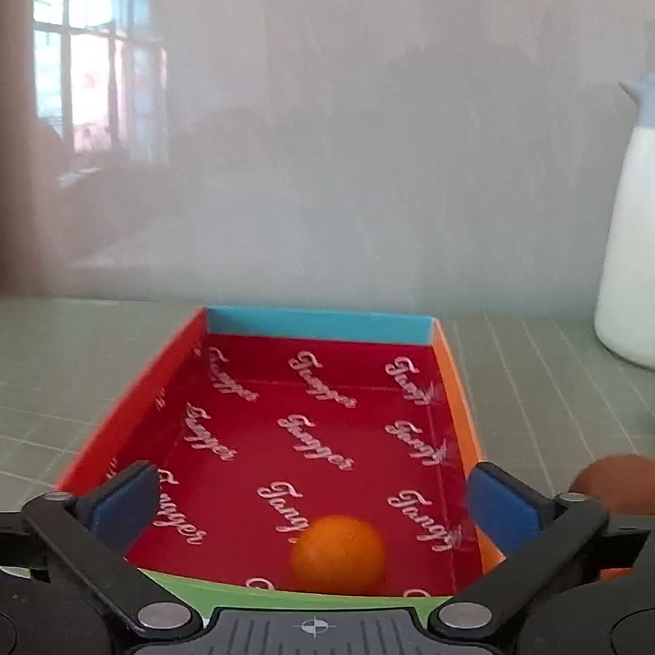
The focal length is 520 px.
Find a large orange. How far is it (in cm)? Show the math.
Location: (340, 553)
Edges: (291, 555), (385, 555)
Span in pixels = 385 - 291 = 94 px
Actual span ≈ 3.6 cm
Distance = focal length × actual span / span in pixels = 520 × 3.6 / 94 = 19.9 cm
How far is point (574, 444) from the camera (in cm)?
30.7
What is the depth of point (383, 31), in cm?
44.0
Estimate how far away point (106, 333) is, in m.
0.463
